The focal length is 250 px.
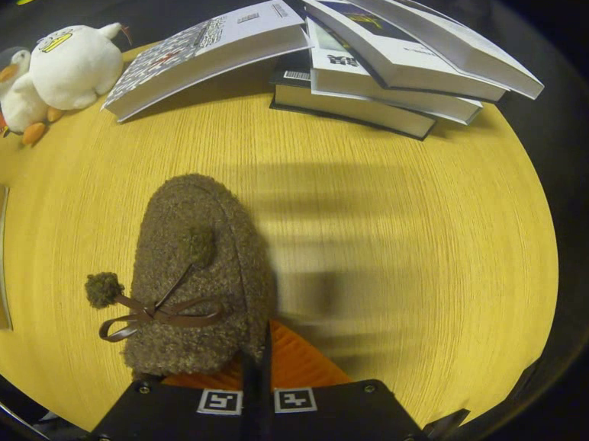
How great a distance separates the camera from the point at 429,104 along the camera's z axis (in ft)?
0.59

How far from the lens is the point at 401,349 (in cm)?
16.8

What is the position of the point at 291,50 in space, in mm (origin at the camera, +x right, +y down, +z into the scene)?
(5, -181, 182)

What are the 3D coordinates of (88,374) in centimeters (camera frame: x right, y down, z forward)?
(-20.2, 18.4, 13.9)

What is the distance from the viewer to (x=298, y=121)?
23.7 centimetres

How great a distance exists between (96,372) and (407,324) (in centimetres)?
29.9

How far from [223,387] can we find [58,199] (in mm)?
315

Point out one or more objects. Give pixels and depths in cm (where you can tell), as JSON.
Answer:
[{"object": "open book", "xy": [207, 53], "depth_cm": 17.1}, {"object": "white plush duck", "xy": [55, 77]}, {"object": "yellow wooden table", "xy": [411, 247], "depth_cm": 20.0}, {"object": "fuzzy brown slipper", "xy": [193, 270]}]

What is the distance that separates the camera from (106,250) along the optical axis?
192 mm

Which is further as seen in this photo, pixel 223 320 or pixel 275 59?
pixel 275 59

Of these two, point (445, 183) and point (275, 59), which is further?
point (275, 59)

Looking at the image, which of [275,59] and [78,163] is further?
[275,59]

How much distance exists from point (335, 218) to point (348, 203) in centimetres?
2.0

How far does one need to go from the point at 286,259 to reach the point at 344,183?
9.2cm

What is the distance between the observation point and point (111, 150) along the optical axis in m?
0.23

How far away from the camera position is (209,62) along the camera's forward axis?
18.2 centimetres

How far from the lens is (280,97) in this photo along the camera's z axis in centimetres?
22.4

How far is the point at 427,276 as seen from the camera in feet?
0.62
